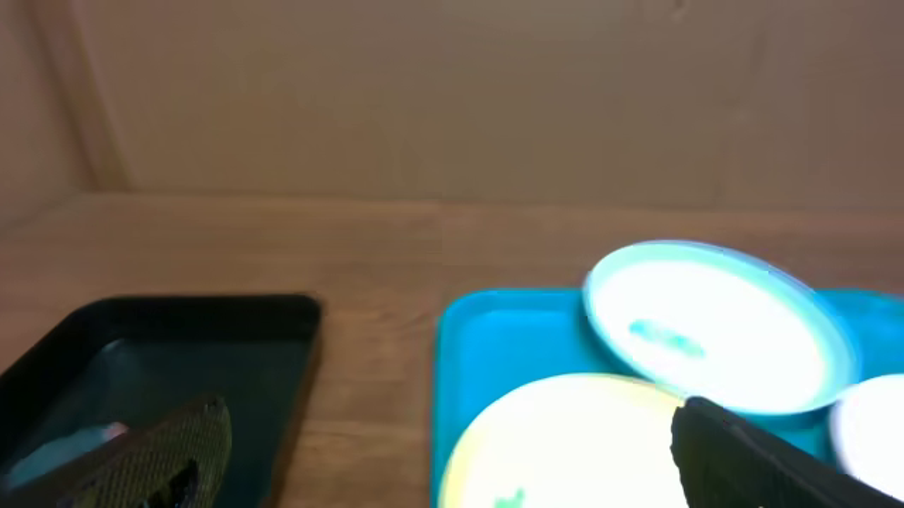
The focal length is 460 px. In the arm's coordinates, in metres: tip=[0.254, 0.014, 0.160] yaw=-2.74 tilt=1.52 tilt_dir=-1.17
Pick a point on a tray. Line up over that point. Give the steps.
Tray: at (495, 354)
Where the gripper would land: below the image
Offset right in the image ≈ 0.037 m
Offset up in the image ≈ 0.204 m
Image right, in the arm's axes = (cos(yaw), sin(yaw)) = (cos(-2.74), sin(-2.74)) = (-0.920, -0.391)
Image up, in the arm's axes = (-sin(yaw), cos(yaw)) = (0.391, -0.920)
Move = offset right × image right + offset up × image up = 0.037 × (-0.920, -0.391) + 0.204 × (0.391, -0.920) = (0.046, -0.202) m
New position = tip + move = (0.254, 0.014) + (0.046, -0.202) = (0.300, -0.188) m
Length of the move = √(0.046² + (-0.202)²) = 0.207 m
Lined up before the move (within 0.02 m)? 0.207 ≥ 0.02, so no
